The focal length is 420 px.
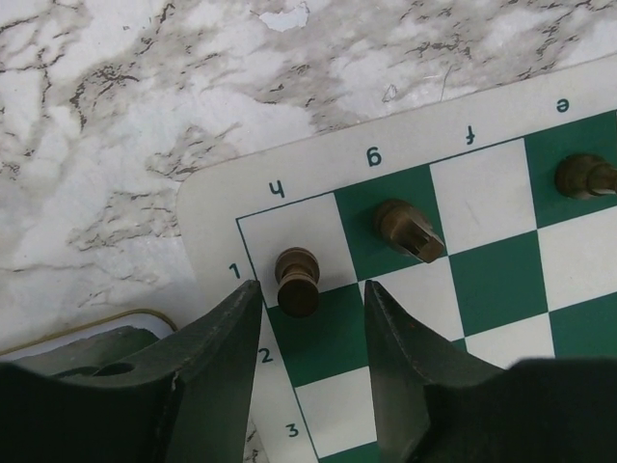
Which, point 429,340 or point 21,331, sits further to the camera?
point 21,331

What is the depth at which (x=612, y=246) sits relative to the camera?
162mm

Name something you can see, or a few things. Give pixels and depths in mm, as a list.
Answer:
- dark rook [296, 280]: 132 mm

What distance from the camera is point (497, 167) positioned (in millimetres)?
155

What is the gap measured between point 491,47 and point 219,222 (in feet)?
0.38

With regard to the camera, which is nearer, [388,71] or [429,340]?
[429,340]

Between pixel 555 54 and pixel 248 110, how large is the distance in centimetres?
11.3

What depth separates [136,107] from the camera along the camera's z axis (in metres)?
0.15

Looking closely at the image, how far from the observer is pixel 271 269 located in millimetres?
162

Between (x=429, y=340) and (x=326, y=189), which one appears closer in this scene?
(x=429, y=340)

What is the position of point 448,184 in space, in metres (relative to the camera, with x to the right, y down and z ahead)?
(0.053, -0.018, 0.156)

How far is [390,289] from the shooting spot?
0.541 ft

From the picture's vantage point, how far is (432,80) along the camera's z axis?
0.486 ft

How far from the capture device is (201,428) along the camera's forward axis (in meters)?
0.07

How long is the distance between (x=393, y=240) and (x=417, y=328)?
3.7 centimetres

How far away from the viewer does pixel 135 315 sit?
16.1 centimetres

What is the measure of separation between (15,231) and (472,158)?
0.17 meters

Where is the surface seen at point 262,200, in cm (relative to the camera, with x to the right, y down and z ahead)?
(-1.7, -1.2, 15.6)
